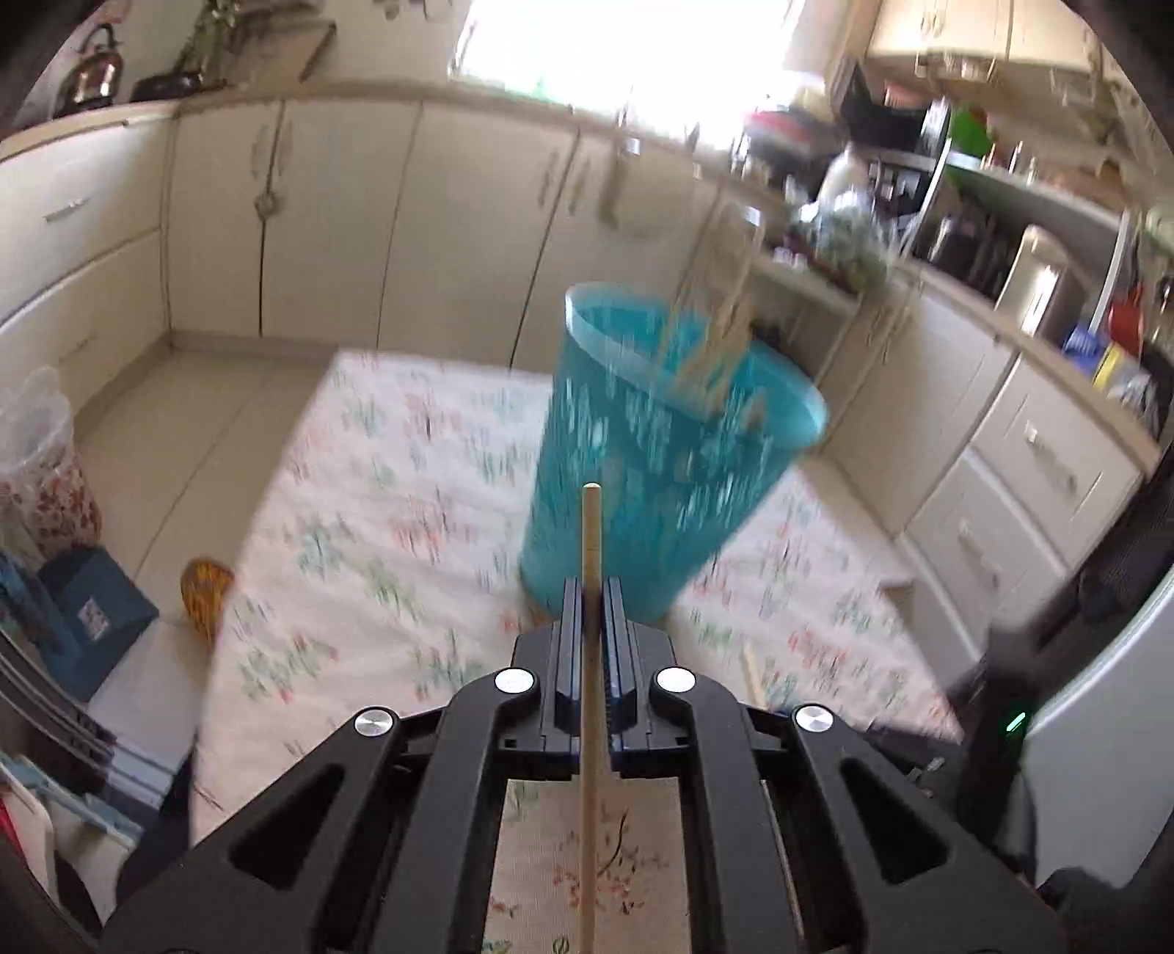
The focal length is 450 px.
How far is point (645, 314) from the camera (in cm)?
24.5
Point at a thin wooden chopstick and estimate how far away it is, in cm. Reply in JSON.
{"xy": [591, 529], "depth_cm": 12.2}
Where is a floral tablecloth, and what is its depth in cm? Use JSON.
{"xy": [353, 514], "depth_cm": 25.1}
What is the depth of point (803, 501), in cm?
43.1
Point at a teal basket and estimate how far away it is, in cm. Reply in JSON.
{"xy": [646, 441], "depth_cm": 16.7}
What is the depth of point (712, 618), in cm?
28.1
